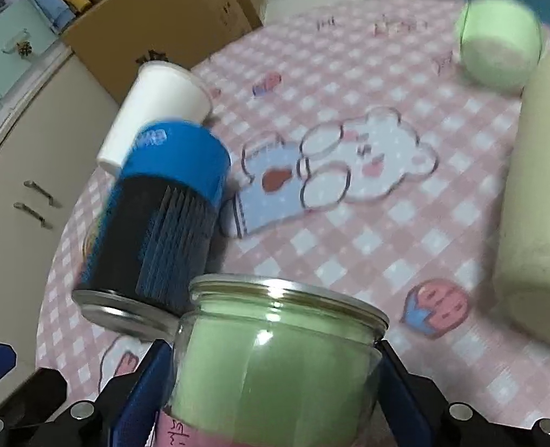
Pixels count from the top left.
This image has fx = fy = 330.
depth at the surface at <152, 57>:
88 centimetres.
the surface at <178, 414> depth:
8 centimetres.
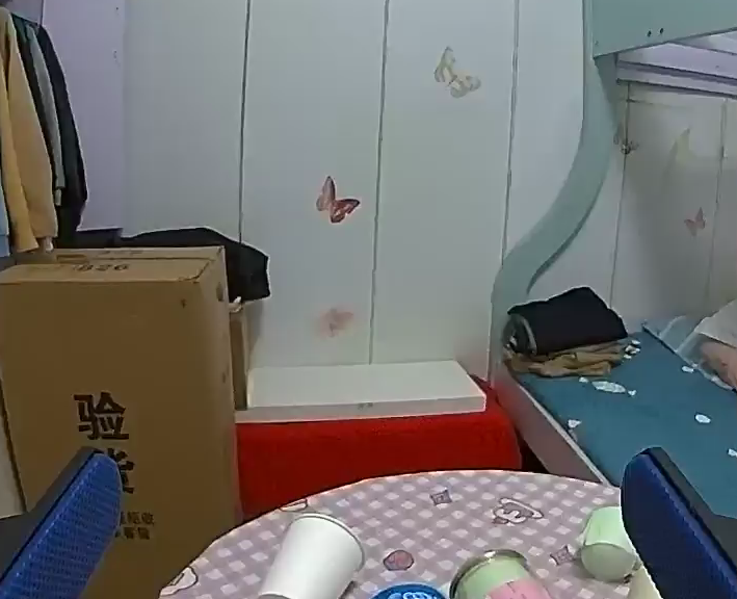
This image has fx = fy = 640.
depth at the surface at <264, 71>:
172 centimetres.
the surface at <261, 538> depth:
58 centimetres.
